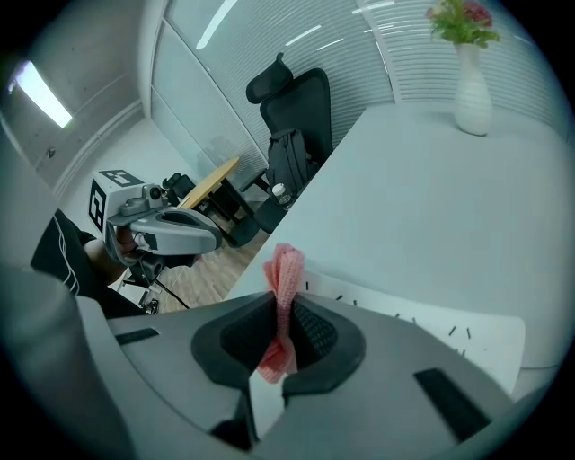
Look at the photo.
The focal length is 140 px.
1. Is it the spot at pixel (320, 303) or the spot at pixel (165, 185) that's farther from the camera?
The farther one is the spot at pixel (165, 185).
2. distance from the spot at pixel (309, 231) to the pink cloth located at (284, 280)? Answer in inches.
That's roughly 4.2 in.
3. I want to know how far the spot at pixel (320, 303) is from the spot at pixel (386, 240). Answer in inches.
They're about 4.0 in apart.
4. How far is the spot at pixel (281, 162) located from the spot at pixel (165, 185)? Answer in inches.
Approximately 105.7 in.
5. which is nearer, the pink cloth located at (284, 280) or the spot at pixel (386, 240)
The pink cloth located at (284, 280), it seems.
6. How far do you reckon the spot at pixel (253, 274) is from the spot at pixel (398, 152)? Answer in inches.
13.4 in
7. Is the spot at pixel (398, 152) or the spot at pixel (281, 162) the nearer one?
Closer: the spot at pixel (398, 152)
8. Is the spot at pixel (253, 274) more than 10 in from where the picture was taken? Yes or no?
No.
